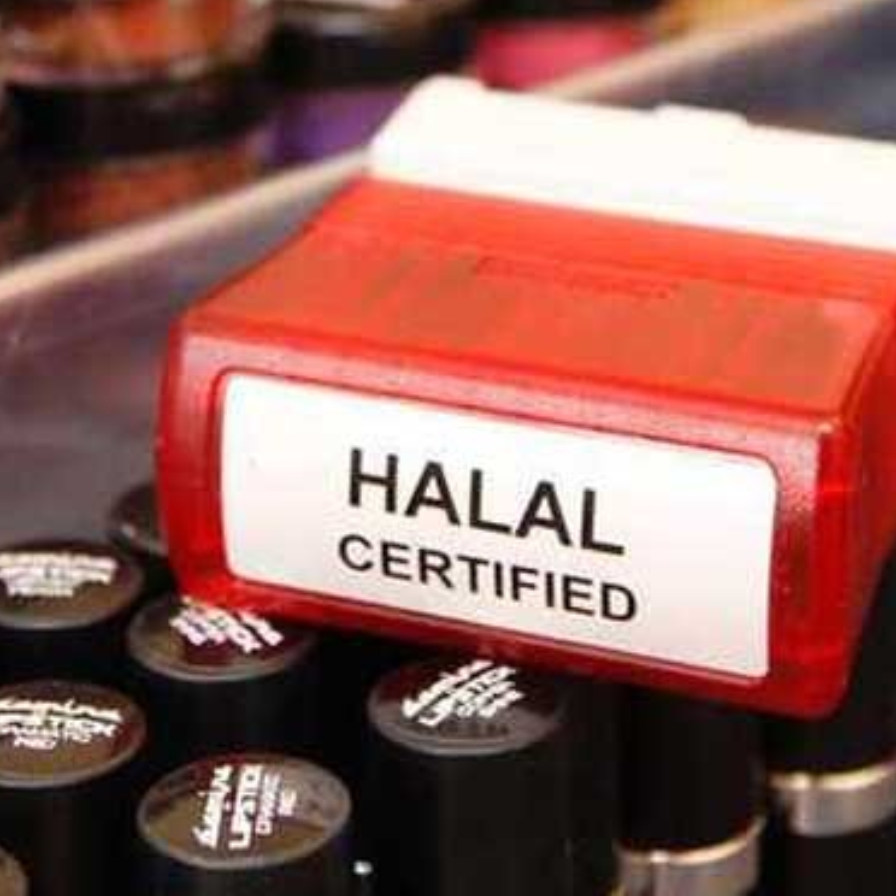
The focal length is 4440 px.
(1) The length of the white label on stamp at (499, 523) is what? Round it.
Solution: I'd guess 6 cm.
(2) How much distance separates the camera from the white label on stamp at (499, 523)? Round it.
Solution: Somewhere near 46 cm.
